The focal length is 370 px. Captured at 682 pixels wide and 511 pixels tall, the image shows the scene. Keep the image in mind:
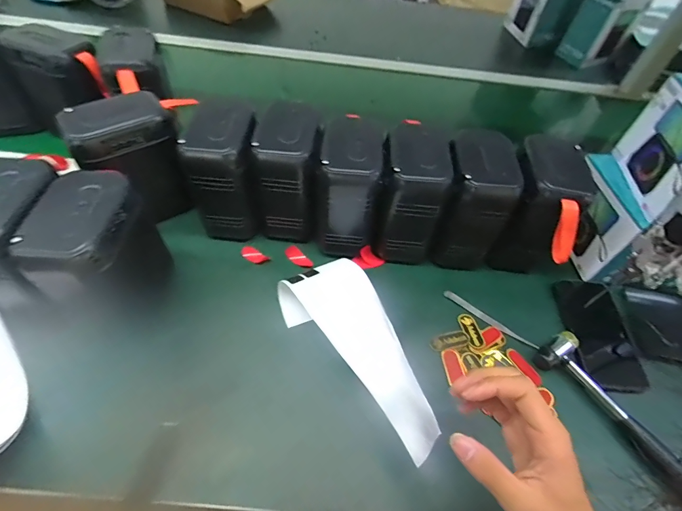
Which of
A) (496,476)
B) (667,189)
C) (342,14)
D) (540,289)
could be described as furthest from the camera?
(342,14)

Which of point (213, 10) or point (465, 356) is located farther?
point (213, 10)

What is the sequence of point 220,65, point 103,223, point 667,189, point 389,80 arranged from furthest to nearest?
point 389,80 → point 220,65 → point 667,189 → point 103,223

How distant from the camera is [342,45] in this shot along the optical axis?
56.38 inches

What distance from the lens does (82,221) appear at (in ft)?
1.096

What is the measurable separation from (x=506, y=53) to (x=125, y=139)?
1070mm

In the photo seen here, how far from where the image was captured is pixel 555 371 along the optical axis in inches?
17.07

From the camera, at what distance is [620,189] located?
1.551ft

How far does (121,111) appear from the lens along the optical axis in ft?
1.393

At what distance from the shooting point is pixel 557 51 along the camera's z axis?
3.185 feet

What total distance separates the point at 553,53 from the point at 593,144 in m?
0.389

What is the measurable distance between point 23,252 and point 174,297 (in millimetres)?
174

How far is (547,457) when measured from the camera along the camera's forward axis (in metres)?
0.269

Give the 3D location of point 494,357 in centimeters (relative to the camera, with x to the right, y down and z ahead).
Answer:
(18.2, 12.1, 43.9)

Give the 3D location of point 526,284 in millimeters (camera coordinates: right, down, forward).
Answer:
(258, 41, 514)

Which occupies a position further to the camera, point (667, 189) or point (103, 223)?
point (667, 189)

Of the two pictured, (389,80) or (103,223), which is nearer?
(103,223)

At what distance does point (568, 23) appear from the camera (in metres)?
0.965

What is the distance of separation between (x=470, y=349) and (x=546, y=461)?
17.8 cm

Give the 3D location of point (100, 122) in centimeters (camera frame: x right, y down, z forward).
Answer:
(-26.8, -14.9, 41.2)

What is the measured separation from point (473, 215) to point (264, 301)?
289 mm

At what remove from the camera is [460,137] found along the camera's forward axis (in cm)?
45.6

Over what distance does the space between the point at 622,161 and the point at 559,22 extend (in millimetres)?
716
